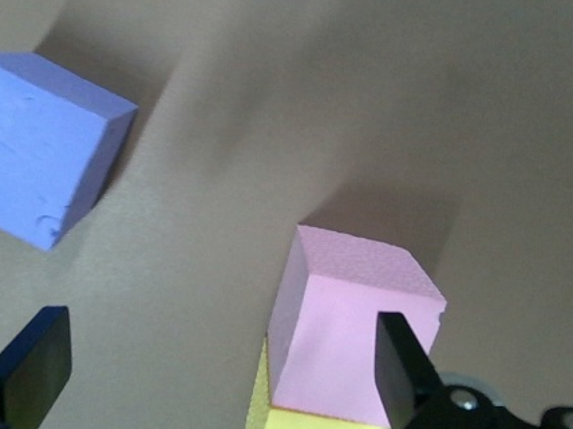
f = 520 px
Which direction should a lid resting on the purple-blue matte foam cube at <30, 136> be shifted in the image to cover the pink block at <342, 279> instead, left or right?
right
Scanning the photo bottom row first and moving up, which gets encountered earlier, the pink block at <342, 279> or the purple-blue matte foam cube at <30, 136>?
the pink block
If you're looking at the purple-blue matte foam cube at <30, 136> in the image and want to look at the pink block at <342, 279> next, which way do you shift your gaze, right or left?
right
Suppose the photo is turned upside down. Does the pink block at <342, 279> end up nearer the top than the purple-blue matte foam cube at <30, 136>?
yes
